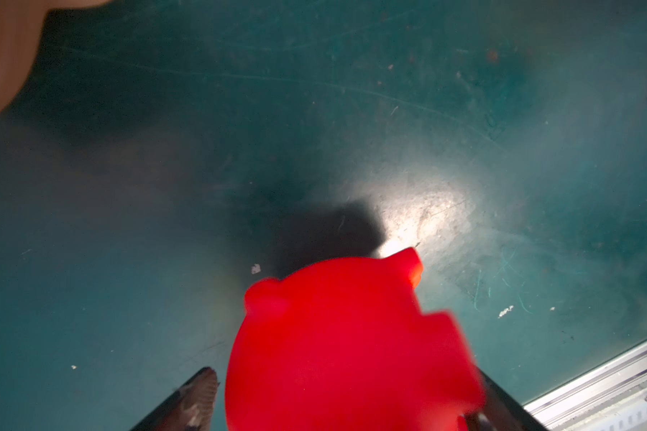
In the gripper's own coordinates, how far up or down is the red piggy bank at (341, 360) from its approach axis, in centimetres? Positive means up.
1.1
